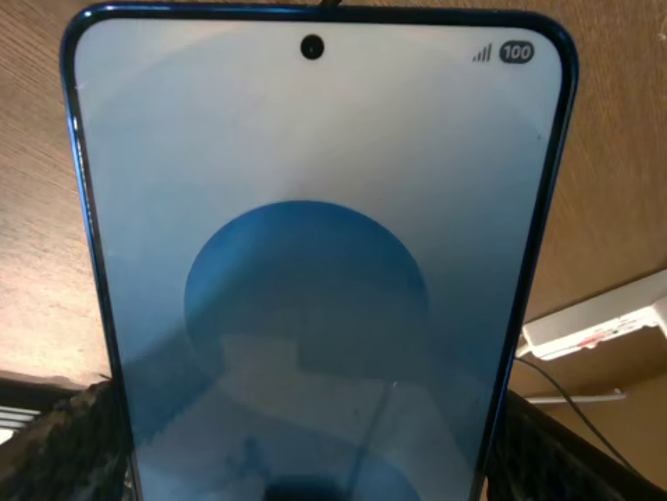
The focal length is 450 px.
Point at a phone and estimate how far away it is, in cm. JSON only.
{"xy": [318, 145], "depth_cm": 6.5}
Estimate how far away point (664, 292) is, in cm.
37.3
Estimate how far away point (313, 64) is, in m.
0.061
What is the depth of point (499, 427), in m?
0.086
